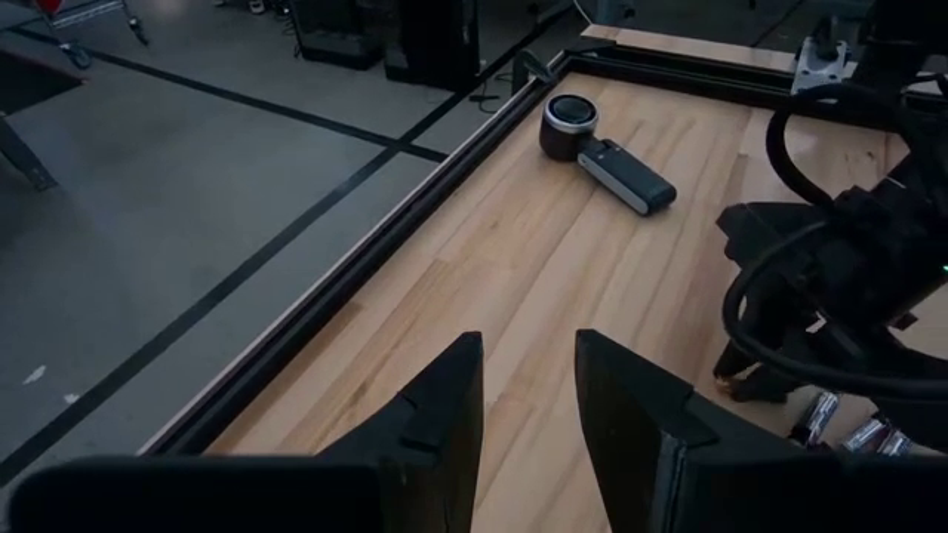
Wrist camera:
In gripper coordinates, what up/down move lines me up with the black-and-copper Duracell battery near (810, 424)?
141 millimetres down
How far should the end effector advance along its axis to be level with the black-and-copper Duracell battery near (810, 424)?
157 millimetres
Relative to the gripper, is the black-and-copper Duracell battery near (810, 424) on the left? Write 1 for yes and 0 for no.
0
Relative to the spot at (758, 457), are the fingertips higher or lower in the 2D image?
higher
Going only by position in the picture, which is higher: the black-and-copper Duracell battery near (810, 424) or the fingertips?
the fingertips
